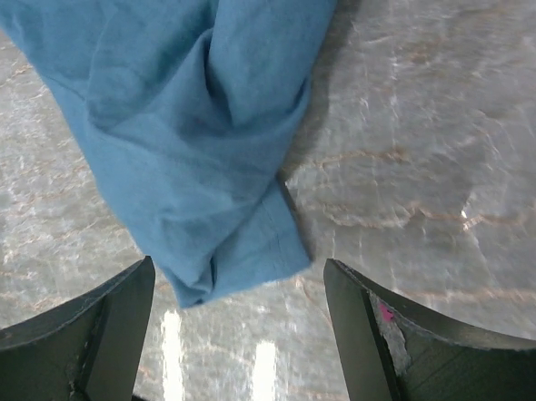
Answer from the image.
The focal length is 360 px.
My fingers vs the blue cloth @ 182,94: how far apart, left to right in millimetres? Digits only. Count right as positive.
-24
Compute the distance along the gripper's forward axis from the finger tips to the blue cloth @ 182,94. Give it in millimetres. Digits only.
60
